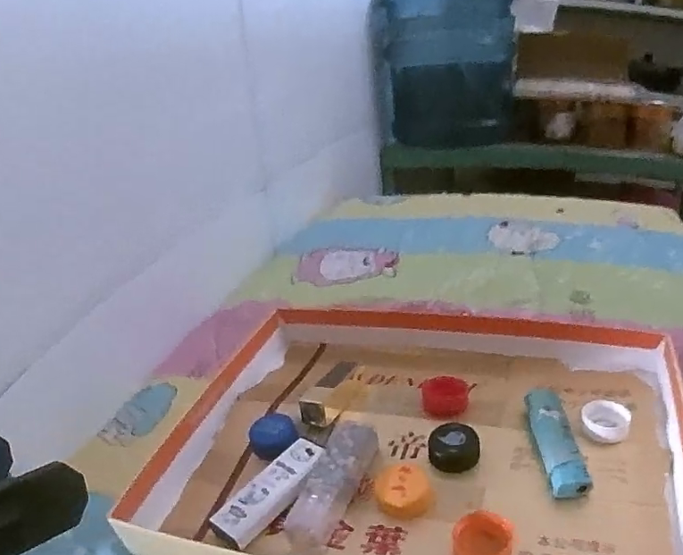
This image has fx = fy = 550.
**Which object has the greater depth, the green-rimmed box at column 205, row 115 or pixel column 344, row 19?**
green-rimmed box not visible

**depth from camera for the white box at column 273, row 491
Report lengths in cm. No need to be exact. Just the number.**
28

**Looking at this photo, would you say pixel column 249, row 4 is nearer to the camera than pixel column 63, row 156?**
no

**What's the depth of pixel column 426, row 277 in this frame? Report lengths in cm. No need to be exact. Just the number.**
54

